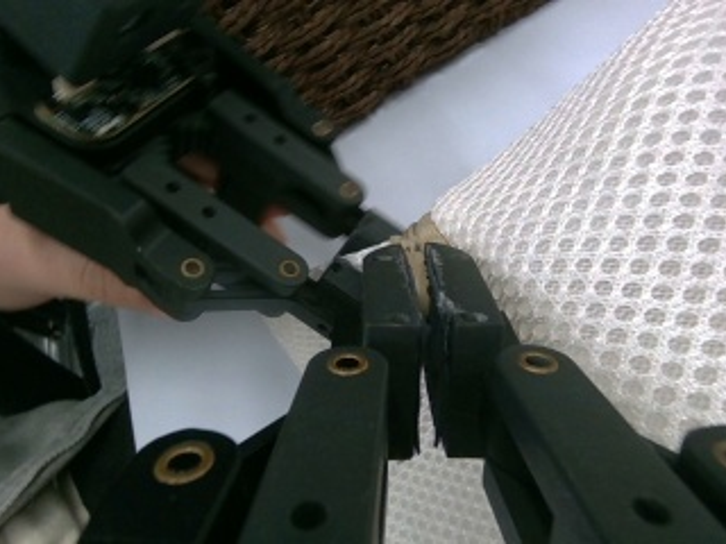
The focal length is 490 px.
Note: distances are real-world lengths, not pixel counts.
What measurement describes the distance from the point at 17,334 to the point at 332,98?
0.30 metres

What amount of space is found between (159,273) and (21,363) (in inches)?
13.21

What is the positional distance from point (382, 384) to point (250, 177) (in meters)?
0.11

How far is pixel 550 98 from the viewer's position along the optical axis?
208mm

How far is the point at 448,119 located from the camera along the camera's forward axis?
229 mm

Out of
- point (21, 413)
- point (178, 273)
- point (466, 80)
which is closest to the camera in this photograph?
point (178, 273)

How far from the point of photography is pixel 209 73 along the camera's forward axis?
143 mm

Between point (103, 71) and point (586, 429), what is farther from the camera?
point (103, 71)

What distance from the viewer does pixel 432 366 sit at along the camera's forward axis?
0.09 meters

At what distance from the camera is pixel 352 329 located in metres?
0.13

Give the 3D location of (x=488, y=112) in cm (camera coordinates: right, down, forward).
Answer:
(5.7, -7.2, 22.0)

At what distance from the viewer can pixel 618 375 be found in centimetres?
8.3

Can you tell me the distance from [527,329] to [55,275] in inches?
5.36

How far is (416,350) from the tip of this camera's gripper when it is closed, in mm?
34

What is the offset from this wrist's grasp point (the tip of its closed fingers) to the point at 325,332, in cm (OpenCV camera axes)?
(-2.4, 1.0, 2.5)

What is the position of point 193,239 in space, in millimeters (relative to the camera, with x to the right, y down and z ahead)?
(-42, -8, 125)

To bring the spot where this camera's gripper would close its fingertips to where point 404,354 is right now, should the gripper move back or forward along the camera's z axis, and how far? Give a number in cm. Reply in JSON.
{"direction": "back", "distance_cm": 3.4}

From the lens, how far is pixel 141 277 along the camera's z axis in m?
0.12

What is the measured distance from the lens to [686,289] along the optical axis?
81 mm

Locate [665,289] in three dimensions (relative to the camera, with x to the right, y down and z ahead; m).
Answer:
(0.052, 0.003, 0.082)

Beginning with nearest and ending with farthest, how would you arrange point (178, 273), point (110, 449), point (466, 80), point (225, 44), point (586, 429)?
point (586, 429)
point (178, 273)
point (225, 44)
point (466, 80)
point (110, 449)

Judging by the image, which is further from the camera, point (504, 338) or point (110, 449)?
point (110, 449)

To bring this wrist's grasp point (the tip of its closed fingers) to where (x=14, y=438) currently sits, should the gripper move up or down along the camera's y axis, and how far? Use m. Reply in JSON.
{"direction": "down", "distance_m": 0.099}

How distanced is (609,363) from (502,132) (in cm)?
14.9

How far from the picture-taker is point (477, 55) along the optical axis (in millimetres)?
236

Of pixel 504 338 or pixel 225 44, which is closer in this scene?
pixel 504 338

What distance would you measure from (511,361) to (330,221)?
93 mm
